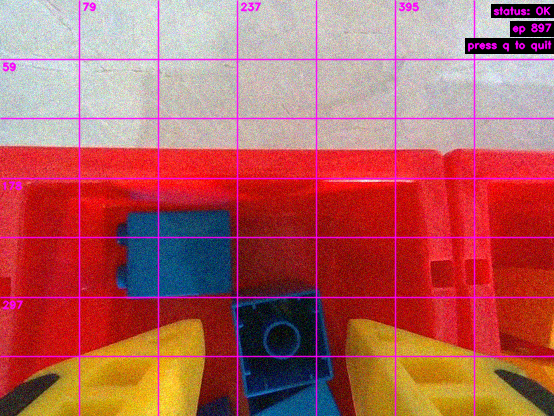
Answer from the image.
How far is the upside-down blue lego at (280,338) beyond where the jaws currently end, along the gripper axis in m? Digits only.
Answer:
0.025
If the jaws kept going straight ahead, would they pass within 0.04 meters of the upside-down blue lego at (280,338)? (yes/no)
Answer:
Yes.
